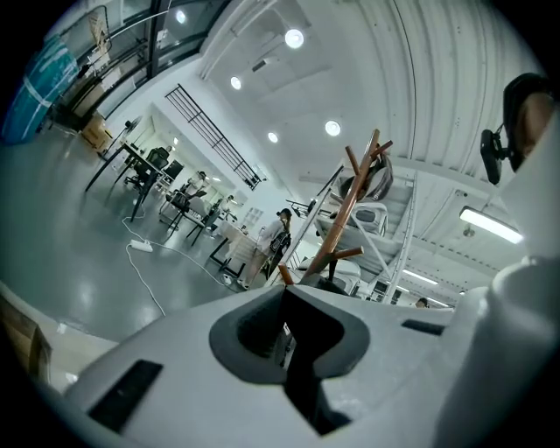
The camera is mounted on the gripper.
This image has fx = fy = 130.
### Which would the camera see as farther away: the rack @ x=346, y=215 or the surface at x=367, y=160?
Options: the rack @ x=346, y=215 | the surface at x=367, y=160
the surface at x=367, y=160

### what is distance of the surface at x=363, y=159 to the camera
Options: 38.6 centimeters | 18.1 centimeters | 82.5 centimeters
38.6 centimeters

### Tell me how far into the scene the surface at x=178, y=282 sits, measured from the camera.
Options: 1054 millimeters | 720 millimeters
1054 millimeters

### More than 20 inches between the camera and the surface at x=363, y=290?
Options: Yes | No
Yes

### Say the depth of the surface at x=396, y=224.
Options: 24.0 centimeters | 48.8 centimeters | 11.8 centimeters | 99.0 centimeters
99.0 centimeters

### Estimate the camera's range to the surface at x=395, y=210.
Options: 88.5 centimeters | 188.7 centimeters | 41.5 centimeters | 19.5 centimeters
88.5 centimeters

